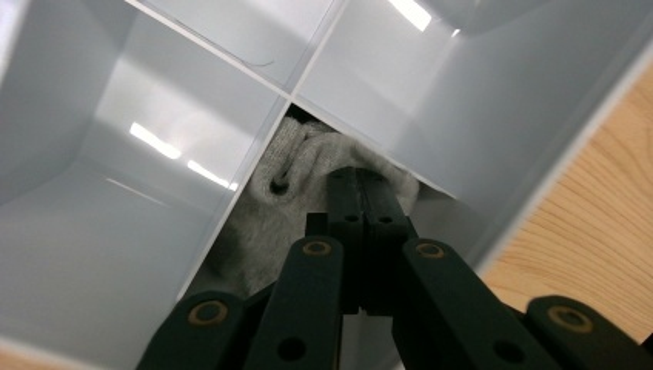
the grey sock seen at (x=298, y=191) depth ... 12.2 centimetres
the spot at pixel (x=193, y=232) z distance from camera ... 14.7 centimetres
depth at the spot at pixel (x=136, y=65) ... 13.1 centimetres
